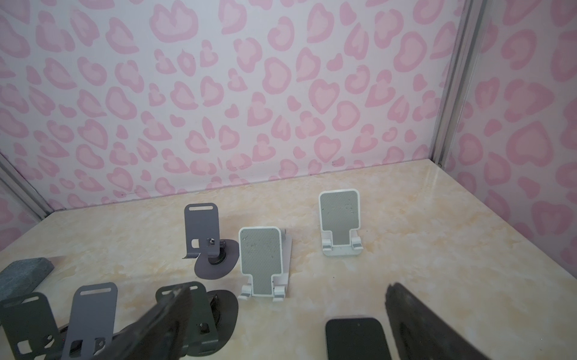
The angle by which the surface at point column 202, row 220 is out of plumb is 30°.
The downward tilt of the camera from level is 33°.
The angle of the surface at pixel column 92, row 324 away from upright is 50°.
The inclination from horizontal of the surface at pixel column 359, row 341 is 4°.
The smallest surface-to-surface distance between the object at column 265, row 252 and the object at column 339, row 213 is 55 mm.
